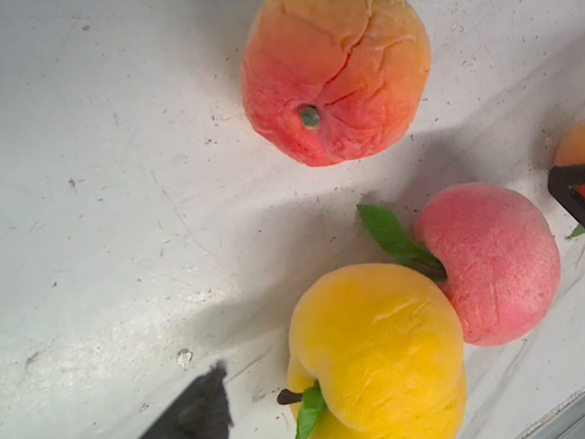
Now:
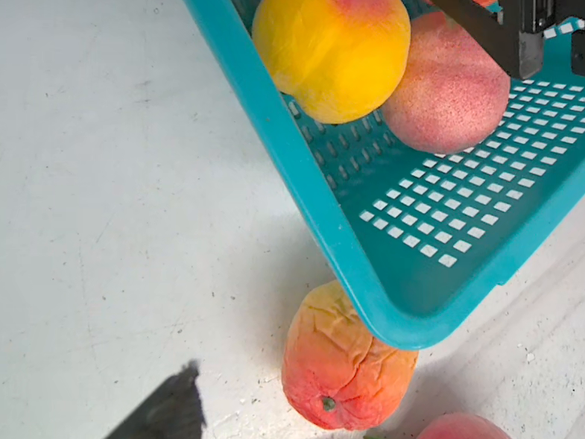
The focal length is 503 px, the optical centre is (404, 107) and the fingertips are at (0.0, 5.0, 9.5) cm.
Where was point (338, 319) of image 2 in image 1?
out of view
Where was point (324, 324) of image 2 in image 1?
[298, 5]
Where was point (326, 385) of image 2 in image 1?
[303, 80]
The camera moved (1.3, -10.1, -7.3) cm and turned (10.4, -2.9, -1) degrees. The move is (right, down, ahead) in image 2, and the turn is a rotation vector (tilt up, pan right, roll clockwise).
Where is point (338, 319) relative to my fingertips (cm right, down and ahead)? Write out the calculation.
Match in image 1: out of view, so can't triangulate
Estimated depth ≈ 24.4 cm
Right of the camera ≈ -3.2 cm
Down from the camera ≈ 9.7 cm
From the fingertips = (right, down, depth) - fingertips = (-3.2, 9.7, 24.4) - (0.0, 5.0, 9.5) = (-3.2, 4.7, 14.9) cm
Is that point where the fingertips would close? no
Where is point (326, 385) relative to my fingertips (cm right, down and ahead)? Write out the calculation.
Match in image 1: (303, 80)
Lens distortion: small, but non-square pixels can throw off triangulation
Estimated depth ≈ 23.4 cm
Right of the camera ≈ -3.7 cm
Down from the camera ≈ 12.2 cm
From the fingertips = (right, down, depth) - fingertips = (-3.7, 12.2, 23.4) - (0.0, 5.0, 9.5) = (-3.7, 7.2, 13.9) cm
Is that point where the fingertips would close? no
